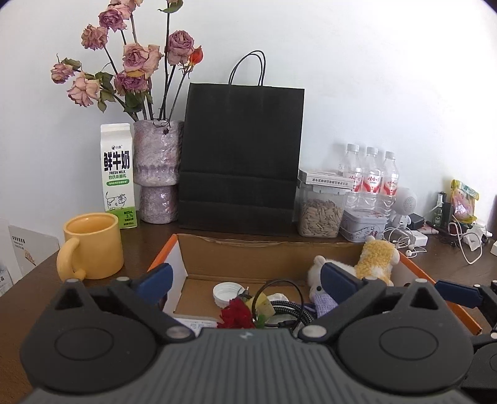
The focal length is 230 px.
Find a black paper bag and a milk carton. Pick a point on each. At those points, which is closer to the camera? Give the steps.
Black paper bag: pixel (242, 158), depth ≈ 47.9 cm
Milk carton: pixel (120, 174), depth ≈ 43.5 cm
Compare the depths: 43.5 < 47.9
Closer: milk carton
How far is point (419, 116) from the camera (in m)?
0.537
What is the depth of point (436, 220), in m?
0.587
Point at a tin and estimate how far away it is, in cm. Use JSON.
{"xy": [363, 224], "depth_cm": 48.8}
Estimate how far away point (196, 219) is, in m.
0.513
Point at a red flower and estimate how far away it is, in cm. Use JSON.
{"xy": [238, 312], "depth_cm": 16.9}
